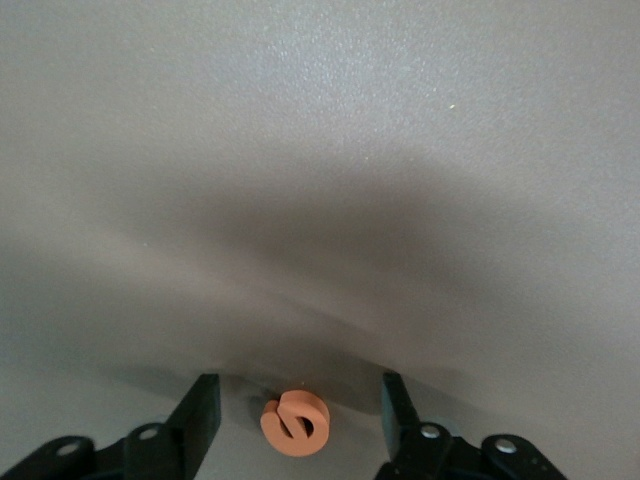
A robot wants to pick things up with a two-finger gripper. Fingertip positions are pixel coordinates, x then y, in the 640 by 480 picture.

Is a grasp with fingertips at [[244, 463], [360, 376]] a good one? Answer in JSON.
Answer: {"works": true}

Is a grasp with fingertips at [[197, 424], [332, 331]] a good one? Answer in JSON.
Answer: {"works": false, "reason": "misses"}

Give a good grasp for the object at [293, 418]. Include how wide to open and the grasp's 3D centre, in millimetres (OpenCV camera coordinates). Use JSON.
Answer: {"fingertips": [[234, 407], [357, 433]], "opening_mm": 50, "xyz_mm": [-11, 70, 153]}

